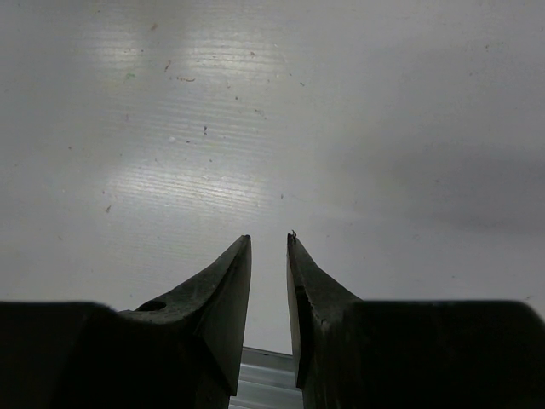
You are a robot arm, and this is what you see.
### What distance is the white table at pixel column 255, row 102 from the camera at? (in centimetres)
23.6 centimetres.

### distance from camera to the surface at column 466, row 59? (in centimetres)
20.9 centimetres.

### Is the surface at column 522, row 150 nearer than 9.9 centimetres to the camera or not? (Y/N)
N.

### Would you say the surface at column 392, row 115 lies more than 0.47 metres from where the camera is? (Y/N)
N.

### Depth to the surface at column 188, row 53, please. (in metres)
0.234 metres.

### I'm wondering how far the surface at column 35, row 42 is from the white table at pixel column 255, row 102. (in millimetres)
175 millimetres.

